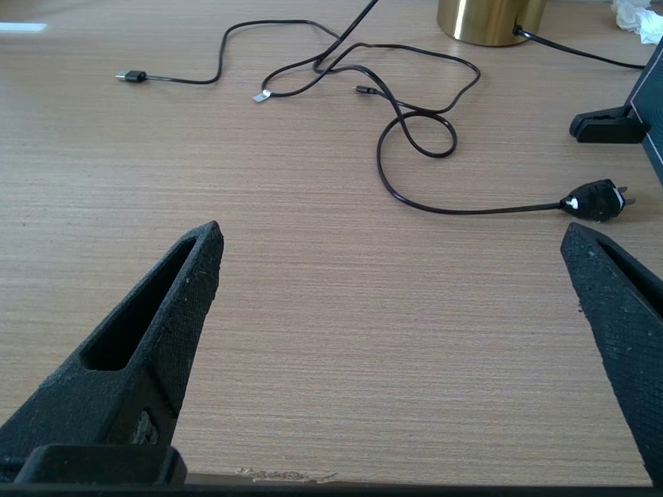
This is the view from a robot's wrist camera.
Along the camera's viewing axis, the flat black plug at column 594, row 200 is 32 cm out.
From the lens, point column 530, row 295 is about 30 cm away.
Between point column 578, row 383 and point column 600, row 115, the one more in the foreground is point column 578, row 383.
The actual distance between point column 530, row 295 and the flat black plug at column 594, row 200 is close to 10 cm.
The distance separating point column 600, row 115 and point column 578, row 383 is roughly 24 cm.
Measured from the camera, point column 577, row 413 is 25 cm away.
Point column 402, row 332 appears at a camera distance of 29 cm.
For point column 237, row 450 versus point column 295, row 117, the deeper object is point column 295, row 117.
